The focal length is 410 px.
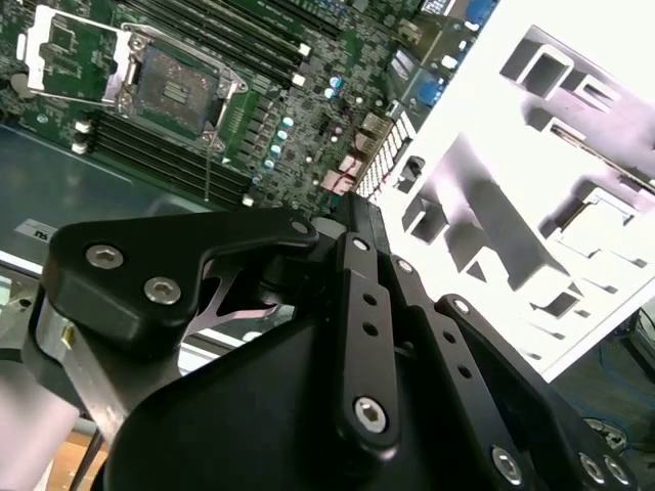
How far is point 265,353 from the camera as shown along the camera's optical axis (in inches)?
3.03

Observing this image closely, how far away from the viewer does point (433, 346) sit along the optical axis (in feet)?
0.299

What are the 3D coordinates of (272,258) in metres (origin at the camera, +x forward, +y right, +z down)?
(0.109, -0.014, 0.004)

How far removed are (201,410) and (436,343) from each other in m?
0.054

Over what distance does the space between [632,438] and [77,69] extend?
8.459 feet

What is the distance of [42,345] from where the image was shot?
0.081m

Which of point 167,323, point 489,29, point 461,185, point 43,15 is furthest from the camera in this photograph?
point 461,185

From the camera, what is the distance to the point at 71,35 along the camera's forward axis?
310 millimetres

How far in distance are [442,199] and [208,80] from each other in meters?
0.232

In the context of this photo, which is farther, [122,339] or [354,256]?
[354,256]

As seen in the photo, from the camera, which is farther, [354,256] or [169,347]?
[354,256]

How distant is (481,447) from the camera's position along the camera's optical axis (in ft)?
0.220

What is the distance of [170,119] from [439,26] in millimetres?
230

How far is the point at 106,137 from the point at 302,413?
0.357 m

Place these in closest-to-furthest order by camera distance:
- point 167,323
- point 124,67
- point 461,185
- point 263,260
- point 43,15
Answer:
point 167,323, point 263,260, point 43,15, point 124,67, point 461,185

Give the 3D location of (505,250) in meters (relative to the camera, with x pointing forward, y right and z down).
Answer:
(0.305, 0.135, 0.006)

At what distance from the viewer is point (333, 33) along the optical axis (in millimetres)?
299

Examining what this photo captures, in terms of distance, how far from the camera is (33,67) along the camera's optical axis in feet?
0.907

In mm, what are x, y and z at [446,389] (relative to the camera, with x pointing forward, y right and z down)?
(80, 24, 29)

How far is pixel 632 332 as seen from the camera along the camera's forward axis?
3.739 feet

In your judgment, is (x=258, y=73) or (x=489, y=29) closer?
(x=489, y=29)

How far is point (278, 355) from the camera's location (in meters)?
0.078

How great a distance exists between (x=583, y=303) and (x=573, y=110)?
22.9 cm
